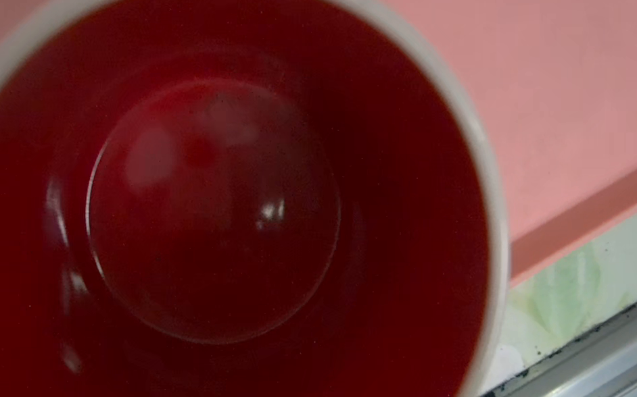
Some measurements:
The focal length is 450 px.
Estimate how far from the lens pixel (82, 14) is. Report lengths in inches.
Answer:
~2.2 in
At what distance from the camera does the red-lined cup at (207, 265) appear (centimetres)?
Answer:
~13.6 cm
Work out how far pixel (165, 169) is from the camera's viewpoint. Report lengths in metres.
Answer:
~0.130 m
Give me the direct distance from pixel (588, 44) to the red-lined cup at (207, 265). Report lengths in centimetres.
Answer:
~14.5 cm
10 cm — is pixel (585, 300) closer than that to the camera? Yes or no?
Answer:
No
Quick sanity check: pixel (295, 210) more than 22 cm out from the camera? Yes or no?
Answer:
No
